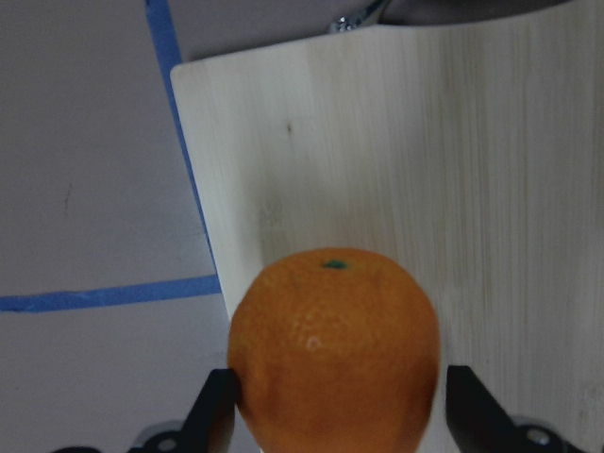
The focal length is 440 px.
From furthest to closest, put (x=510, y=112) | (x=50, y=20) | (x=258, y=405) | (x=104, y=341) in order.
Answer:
1. (x=104, y=341)
2. (x=50, y=20)
3. (x=510, y=112)
4. (x=258, y=405)

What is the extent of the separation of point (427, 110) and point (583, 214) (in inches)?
2.81

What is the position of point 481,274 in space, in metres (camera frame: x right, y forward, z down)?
(0.073, 0.179, 0.019)

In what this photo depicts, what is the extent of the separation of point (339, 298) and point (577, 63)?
4.59 inches

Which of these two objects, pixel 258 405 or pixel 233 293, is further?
pixel 233 293

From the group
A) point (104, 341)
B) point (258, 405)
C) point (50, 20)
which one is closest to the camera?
point (258, 405)

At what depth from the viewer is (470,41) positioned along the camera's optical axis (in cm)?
15.5

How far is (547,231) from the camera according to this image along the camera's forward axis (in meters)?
0.17

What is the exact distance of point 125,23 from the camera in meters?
0.18

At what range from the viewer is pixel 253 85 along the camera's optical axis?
171mm

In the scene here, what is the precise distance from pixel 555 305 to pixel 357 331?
10.1 centimetres

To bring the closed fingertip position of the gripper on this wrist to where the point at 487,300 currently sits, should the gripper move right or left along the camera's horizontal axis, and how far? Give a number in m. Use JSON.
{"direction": "right", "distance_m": 0.064}

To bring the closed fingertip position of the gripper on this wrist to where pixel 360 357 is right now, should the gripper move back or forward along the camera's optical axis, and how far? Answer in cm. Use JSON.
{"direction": "back", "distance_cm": 3.5}

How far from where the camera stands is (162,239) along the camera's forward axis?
0.684ft

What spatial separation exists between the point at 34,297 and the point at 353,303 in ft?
0.62

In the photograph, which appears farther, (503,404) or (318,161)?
(503,404)

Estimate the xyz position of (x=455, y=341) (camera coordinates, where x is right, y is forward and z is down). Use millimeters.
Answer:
(66, 191, 49)

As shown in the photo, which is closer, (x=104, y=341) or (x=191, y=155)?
(x=191, y=155)

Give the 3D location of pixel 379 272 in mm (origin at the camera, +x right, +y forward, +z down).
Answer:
(25, 148, 15)

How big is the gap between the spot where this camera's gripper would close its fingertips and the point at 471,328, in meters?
0.07

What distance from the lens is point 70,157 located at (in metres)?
0.20

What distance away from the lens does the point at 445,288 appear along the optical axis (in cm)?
18.4

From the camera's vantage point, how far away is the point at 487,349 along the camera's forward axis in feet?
0.62

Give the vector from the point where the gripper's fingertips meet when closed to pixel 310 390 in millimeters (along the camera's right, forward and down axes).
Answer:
(-11, -34, -11)

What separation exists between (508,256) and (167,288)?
0.16 m

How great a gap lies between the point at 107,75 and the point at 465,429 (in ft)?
0.63

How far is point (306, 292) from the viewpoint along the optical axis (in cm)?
13.5
